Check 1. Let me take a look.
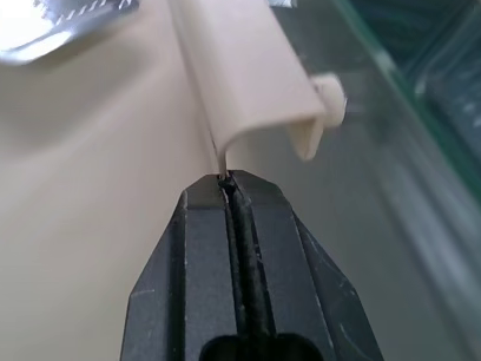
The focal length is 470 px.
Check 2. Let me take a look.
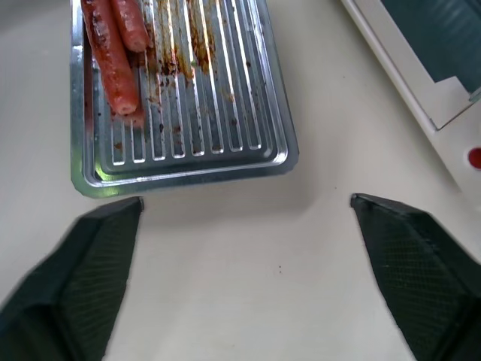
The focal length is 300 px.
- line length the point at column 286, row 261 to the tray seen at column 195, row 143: 96 mm.
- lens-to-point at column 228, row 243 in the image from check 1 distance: 70 mm.
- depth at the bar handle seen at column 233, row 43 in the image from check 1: 111 mm.
